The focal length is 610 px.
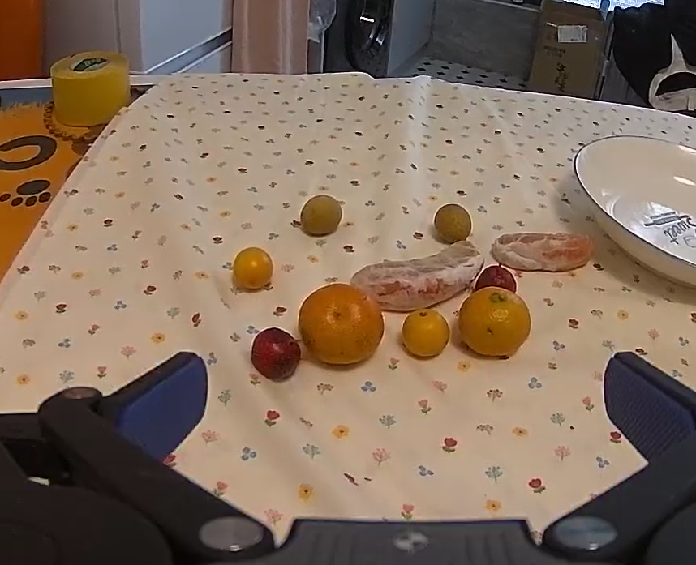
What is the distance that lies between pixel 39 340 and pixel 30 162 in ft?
0.756

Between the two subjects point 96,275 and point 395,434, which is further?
point 96,275

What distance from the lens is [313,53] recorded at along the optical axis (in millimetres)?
1655

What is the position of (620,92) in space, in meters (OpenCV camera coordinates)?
(0.643, -0.443, 1.272)

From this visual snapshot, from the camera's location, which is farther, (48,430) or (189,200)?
(189,200)

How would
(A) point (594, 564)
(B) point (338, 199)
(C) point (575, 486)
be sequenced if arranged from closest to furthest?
1. (A) point (594, 564)
2. (C) point (575, 486)
3. (B) point (338, 199)

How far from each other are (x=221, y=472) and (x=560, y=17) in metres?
2.632

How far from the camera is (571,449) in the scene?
27.7cm

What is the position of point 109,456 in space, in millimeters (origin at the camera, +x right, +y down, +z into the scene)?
(-34, 25, 78)

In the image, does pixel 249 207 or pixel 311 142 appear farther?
pixel 311 142

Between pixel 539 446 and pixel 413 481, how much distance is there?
0.066 m

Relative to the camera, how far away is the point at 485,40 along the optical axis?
2.723 meters

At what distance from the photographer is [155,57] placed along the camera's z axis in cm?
102.7

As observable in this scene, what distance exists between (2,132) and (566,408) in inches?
21.19

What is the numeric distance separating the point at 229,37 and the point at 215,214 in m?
0.982

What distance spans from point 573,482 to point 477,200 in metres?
0.249

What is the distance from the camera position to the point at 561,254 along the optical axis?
1.247 ft

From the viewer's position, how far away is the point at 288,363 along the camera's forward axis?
301 millimetres

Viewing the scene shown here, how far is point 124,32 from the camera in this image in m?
0.960

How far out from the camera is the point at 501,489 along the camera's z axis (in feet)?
0.857

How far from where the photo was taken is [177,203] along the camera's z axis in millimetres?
400

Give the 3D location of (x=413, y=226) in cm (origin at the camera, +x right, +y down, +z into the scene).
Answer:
(4.6, -3.9, 42.1)

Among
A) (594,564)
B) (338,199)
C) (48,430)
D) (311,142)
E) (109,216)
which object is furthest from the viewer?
(311,142)
